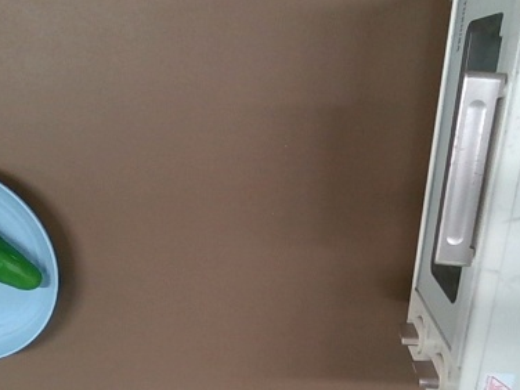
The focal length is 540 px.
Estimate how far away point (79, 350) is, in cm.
62.3
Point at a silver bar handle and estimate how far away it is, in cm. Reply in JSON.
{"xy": [481, 87], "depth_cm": 34.6}
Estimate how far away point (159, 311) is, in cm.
60.7
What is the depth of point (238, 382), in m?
0.64
